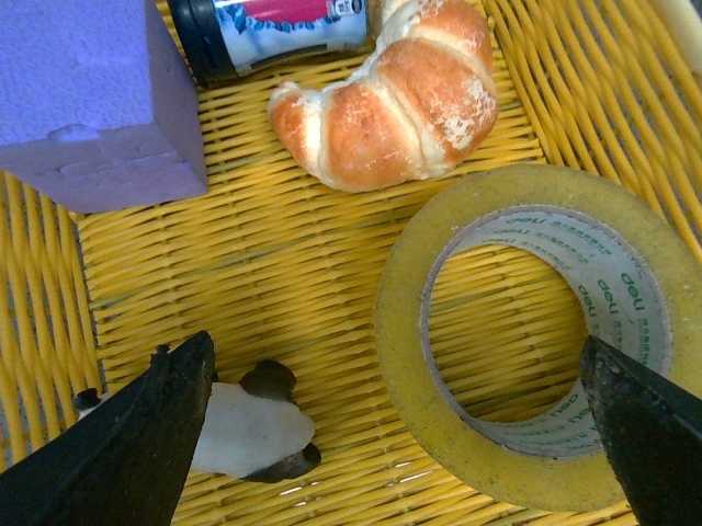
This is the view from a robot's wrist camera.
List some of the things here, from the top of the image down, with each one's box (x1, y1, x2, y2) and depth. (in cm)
- purple foam block: [0, 0, 207, 213], 13.8 cm
- yellow wicker basket: [0, 0, 702, 526], 19.3 cm
- croissant: [268, 0, 498, 192], 15.7 cm
- yellow tape roll: [376, 164, 702, 511], 14.9 cm
- white black toy animal: [73, 361, 321, 483], 13.9 cm

